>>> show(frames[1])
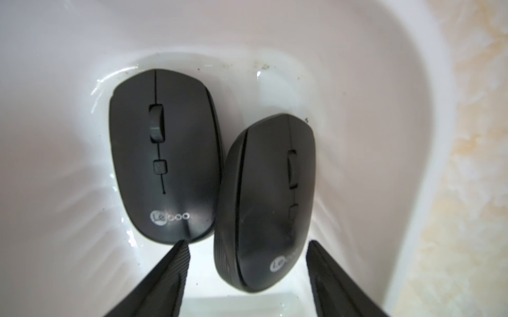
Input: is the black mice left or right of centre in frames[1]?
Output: Left.
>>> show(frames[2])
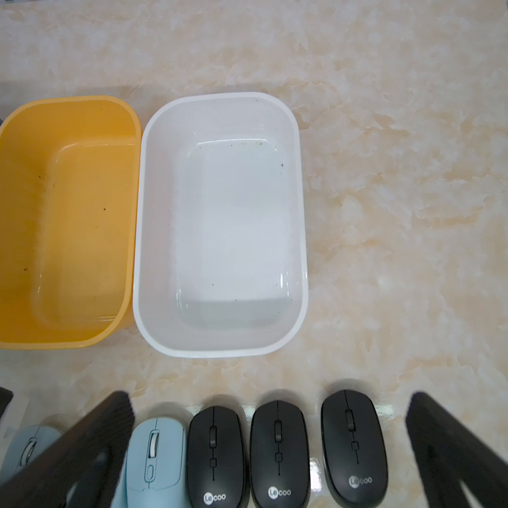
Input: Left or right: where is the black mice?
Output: Right.
